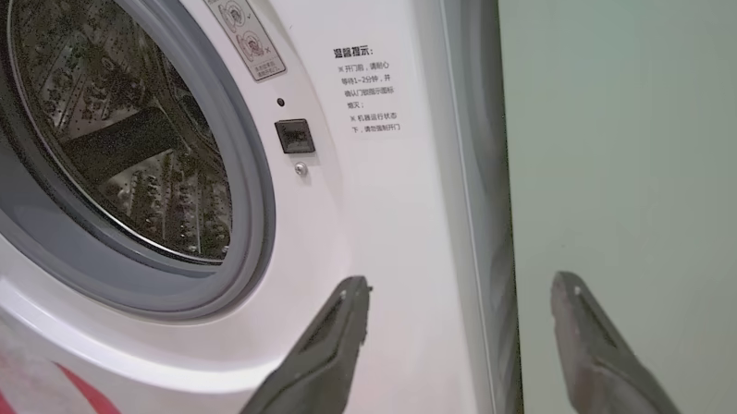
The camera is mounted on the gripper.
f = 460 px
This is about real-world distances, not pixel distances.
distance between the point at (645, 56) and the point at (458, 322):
209 mm.
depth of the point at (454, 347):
333 mm.
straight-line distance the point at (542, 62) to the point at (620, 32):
39 mm.
